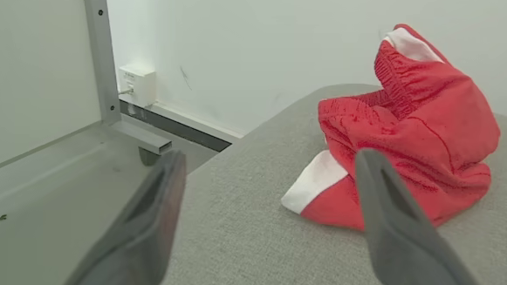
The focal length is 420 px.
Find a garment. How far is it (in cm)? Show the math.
Location: (423, 121)
Edge pixels: (333, 99), (451, 216)
Apparent span = √((451 − 333)² + (216 − 99)²) = 166 px
True span ≈ 12.6 cm
Distance from the camera = focal length × true span ÷ apparent span = 420 × 12.6 ÷ 166 = 31.9 cm
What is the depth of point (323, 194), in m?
0.303
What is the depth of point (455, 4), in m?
0.638
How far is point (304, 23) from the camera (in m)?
0.778
